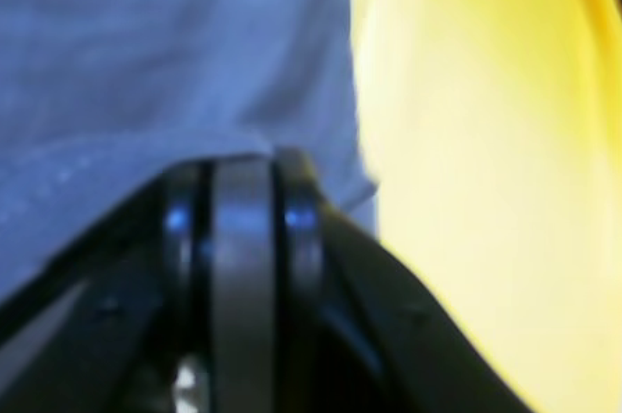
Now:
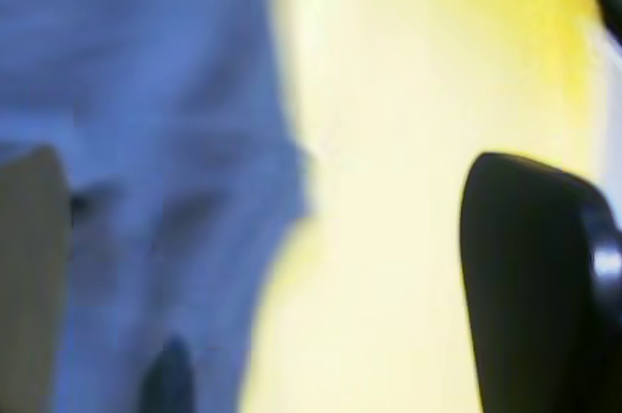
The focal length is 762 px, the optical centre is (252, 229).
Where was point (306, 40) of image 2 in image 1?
[369, 70]
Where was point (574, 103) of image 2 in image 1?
[616, 154]
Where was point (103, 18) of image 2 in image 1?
[181, 31]
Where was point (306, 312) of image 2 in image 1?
hidden
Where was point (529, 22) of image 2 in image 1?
[570, 72]
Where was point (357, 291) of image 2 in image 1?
hidden
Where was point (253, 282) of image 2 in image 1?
hidden
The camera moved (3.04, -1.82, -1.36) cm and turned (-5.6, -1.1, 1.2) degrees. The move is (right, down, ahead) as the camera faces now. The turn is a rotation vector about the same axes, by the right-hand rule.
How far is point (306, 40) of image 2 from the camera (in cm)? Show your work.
Same point in image 1: (369, 70)
Lens distortion: small
Without the rotation = (369, 70) rotated by (5.6, 1.1, -1.2) degrees = (383, -13)
Disparity in x = 383 - 306 = 77 px
Pixels from centre = 383 - 252 = 131 px
Depth = (focal length * move right - pixels from centre * move ahead) / disparity = (762 * 3.04 - 131 * (-1.36)) / 77 = (2316.48 - (-178.16)) / 77 = 2494.64 / 77 = 32.4 cm
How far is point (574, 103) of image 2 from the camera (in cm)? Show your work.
Same point in image 1: (616, 154)
Lens distortion: small
Without the rotation = (616, 154) rotated by (5.6, 1.1, -1.2) degrees = (637, 69)
Disparity in x = 637 - 574 = 63 px
Pixels from centre = 637 - 252 = 385 px
Depth = (focal length * move right - pixels from centre * move ahead) / disparity = (762 * 3.04 - 385 * (-1.36)) / 63 = (2316.48 - (-523.6)) / 63 = 2840.08 / 63 = 45.1 cm
